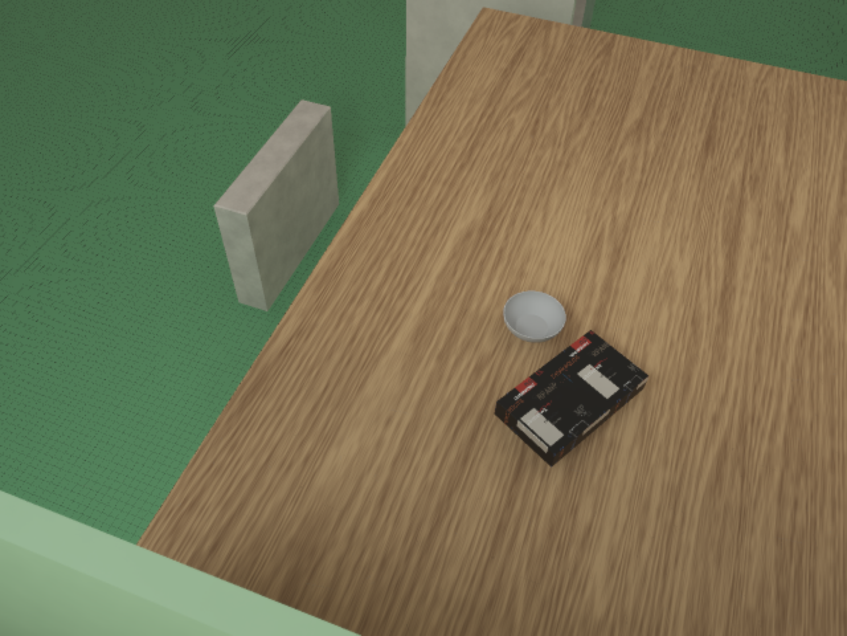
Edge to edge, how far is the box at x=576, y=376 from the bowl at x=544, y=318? 0.025 m
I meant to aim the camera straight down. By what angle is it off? 40°
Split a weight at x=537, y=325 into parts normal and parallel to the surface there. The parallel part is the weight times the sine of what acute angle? 1°
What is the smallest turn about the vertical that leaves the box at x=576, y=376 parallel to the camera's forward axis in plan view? 48°
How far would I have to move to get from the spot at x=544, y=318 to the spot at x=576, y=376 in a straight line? 0.127 m
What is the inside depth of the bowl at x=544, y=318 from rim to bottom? 0.029 m
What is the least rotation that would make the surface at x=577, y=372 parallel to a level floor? 0°
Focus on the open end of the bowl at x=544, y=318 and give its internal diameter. 0.086 m
